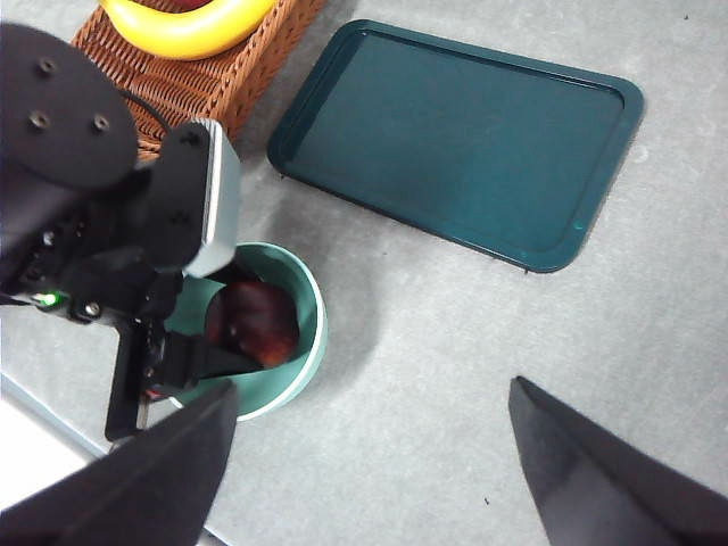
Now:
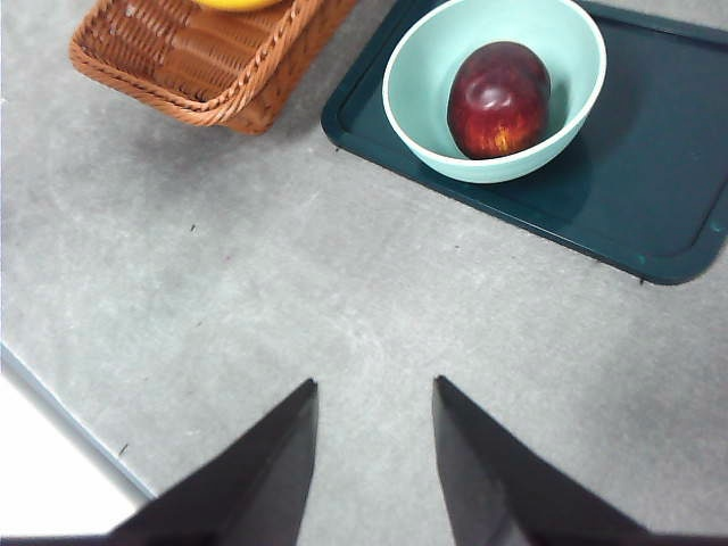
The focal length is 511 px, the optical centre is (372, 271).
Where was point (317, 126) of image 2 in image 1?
[264, 158]
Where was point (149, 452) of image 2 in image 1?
hidden
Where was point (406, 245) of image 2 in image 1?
[344, 254]
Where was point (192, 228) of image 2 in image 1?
hidden
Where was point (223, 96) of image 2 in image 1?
hidden
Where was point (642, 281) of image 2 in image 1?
[526, 271]
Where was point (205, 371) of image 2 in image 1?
hidden
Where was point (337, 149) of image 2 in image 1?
[282, 176]
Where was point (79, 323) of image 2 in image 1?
[62, 341]
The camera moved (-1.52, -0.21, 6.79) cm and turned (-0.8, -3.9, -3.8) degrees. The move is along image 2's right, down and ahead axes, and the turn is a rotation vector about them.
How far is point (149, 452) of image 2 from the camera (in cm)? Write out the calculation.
In image 1: hidden, so can't triangulate
Estimated depth ≈ 32.5 cm
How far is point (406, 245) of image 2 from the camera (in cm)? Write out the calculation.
In image 1: (344, 254)
Lens distortion: small
Corrected for the turn = (344, 254) rotated by (0.8, 3.9, 3.8) degrees = (380, 246)
Parallax in x = 380 - 406 = -26 px
Pixels from centre = 380 - 372 = 8 px
Depth = (focal length × move right - pixels from centre × move ahead) / parallax = (511 × (-1.52) - 8 × 6.79) / (-26) = (-776.72 - 54.32) / (-26) = -831.04 / (-26) = 32.0 cm
